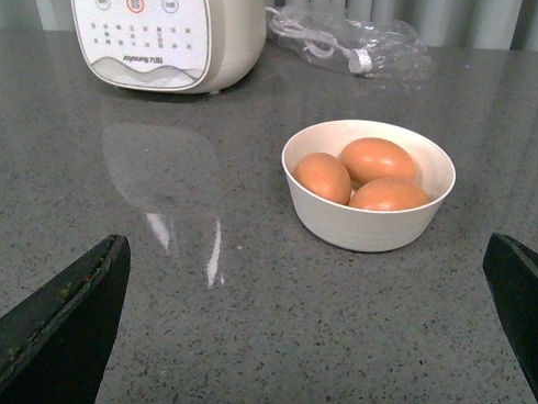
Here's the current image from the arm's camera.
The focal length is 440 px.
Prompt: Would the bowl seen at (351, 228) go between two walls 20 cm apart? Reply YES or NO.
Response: YES.

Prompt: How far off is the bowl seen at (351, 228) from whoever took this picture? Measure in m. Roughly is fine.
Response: About 0.27 m.

